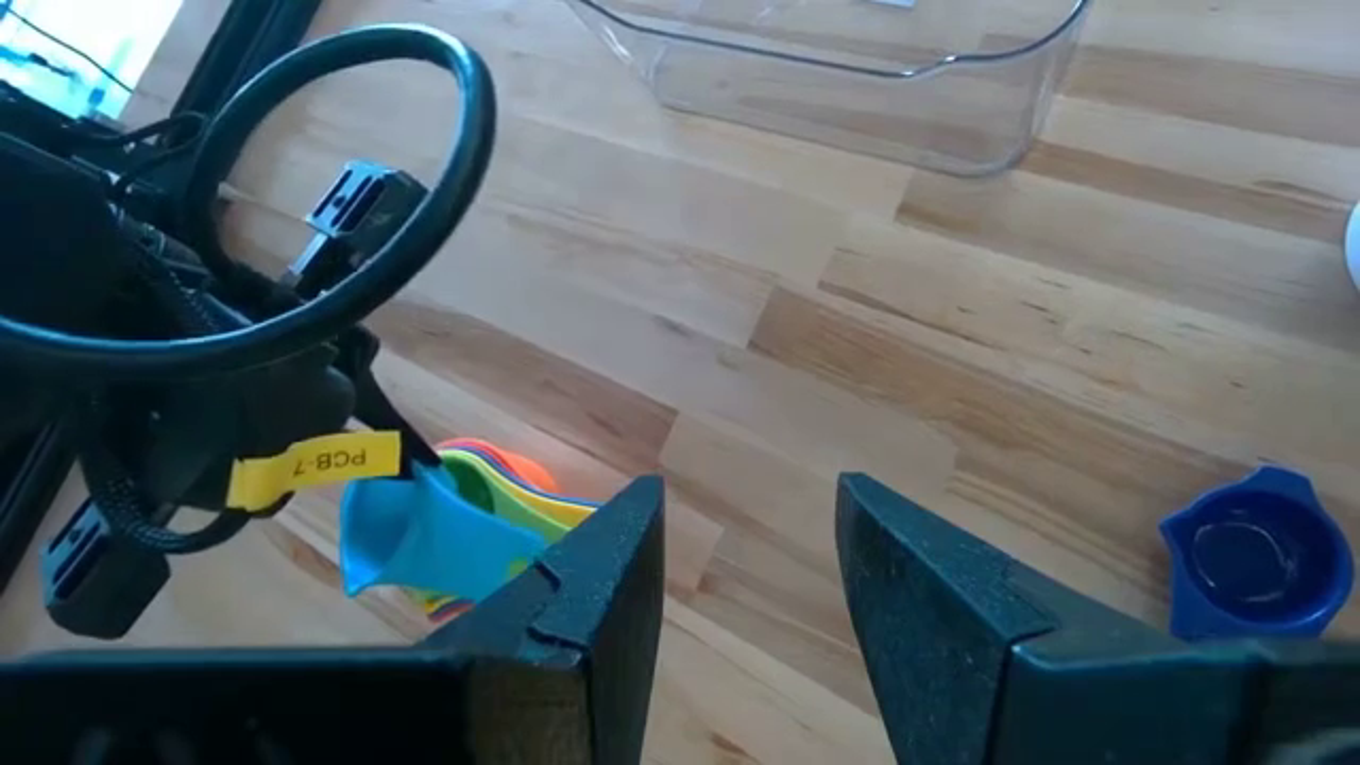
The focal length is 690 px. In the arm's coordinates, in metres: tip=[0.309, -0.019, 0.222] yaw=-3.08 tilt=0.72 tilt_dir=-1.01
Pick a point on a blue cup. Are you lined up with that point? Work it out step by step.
Blue cup: at (1263, 570)
Going straight down, the gripper lands at: (912, 544)
Offset right in the image ≈ 0.132 m
Offset up in the image ≈ -0.012 m
Image right, in the arm's axes = (cos(yaw), sin(yaw)) = (cos(-3.08), sin(-3.08)) = (-0.998, -0.062)
Image up, in the arm's axes = (-sin(yaw), cos(yaw)) = (0.062, -0.998)
Move = offset right * image right + offset up * image up = 0.132 * (-0.998, -0.062) + (-0.012) * (0.062, -0.998) = (-0.132, 0.004) m
Target = tip + move = (0.309, -0.019) + (-0.132, 0.004) = (0.177, -0.015) m
Length of the move = sqrt((-0.132)^2 + 0.004^2) = 0.132 m
Lined up (within 0.02 m)? 0.132 >= 0.02, so no
